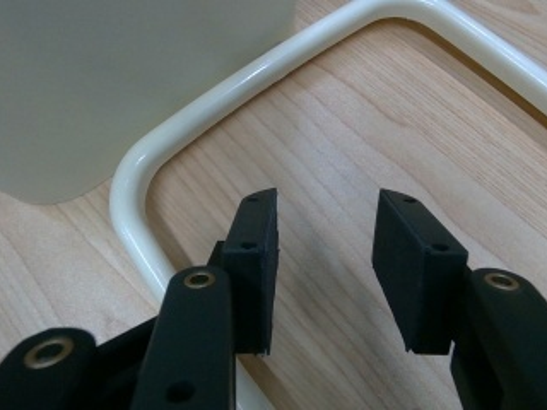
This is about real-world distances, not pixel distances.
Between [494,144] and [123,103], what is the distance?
5.43 inches

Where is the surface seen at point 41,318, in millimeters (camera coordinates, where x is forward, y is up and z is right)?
(125, -37, -76)

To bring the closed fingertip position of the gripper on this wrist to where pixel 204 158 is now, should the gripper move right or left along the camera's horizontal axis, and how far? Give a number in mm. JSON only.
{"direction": "left", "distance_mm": 40}

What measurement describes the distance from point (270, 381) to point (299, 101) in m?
0.105

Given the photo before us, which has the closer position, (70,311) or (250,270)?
(250,270)

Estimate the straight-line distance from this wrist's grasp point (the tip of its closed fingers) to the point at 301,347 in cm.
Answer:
4.0

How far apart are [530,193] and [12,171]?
177 mm

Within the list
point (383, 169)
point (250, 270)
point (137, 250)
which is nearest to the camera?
point (250, 270)

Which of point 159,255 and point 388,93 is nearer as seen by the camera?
point 159,255

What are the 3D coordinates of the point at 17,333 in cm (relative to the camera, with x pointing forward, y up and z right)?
(12.3, -4.2, -8.3)

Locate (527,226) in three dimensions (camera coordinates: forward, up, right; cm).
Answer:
(13.1, -0.8, 9.3)

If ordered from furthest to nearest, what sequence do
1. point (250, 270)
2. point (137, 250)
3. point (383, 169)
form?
point (383, 169), point (137, 250), point (250, 270)

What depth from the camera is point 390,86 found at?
0.508 feet

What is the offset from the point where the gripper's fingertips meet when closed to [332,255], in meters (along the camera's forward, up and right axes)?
(0.017, -0.011, 0.007)

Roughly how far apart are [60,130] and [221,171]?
53mm

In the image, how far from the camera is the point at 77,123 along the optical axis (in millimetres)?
114

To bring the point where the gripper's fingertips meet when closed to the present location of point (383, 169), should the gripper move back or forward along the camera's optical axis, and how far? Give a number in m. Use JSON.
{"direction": "forward", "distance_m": 0.029}

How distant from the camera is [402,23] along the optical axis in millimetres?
167

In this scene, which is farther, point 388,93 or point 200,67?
point 388,93

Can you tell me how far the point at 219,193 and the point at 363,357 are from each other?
0.075 m

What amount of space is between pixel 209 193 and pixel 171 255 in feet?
0.085

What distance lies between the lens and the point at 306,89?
6.10 inches

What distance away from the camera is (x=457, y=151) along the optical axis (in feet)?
0.469

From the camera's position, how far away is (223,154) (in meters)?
0.145

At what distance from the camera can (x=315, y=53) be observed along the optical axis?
0.153 m

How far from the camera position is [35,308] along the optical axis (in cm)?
12.6

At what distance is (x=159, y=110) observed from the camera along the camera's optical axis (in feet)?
0.438
